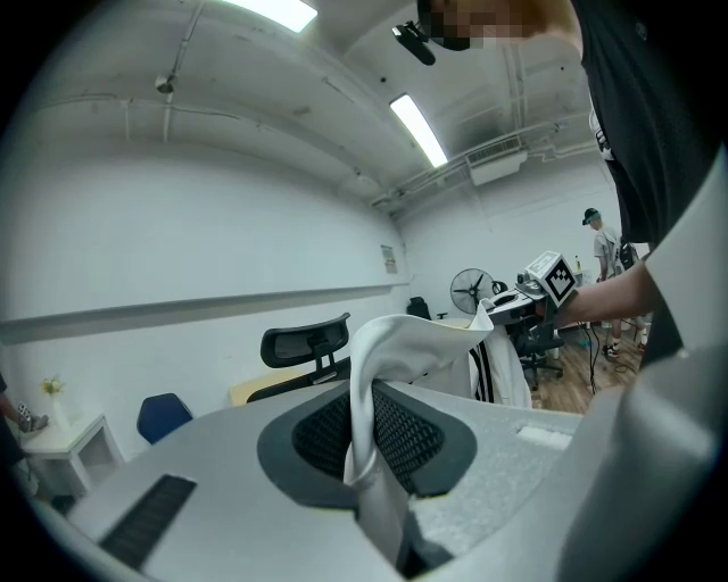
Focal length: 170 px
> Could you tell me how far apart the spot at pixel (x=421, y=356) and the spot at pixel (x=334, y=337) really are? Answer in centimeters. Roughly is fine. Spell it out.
Fifty-six centimetres
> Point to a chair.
(x=304, y=348)
